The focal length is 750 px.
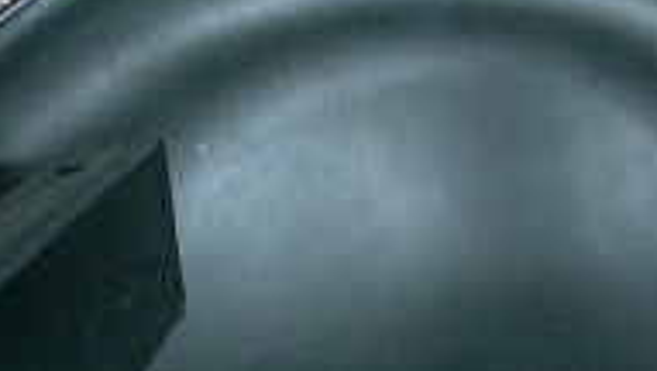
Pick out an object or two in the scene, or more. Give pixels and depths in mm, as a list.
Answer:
- plate (486, 180): 147 mm

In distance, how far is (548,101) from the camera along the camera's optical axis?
15.1 cm

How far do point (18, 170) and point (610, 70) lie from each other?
0.374 ft

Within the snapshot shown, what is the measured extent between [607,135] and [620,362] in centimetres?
4.6

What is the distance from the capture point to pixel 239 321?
0.455 feet

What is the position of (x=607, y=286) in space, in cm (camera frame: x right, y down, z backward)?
(5.4, 2.0, -13.8)

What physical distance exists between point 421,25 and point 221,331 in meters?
0.071

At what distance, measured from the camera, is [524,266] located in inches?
5.54

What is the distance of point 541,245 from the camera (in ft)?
0.466

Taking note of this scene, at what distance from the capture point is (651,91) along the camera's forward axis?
0.149m

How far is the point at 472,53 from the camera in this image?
153 mm

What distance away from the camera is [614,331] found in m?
0.136

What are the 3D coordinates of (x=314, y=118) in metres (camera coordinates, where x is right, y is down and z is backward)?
(-0.002, -0.013, -0.149)

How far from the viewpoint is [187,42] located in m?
0.148
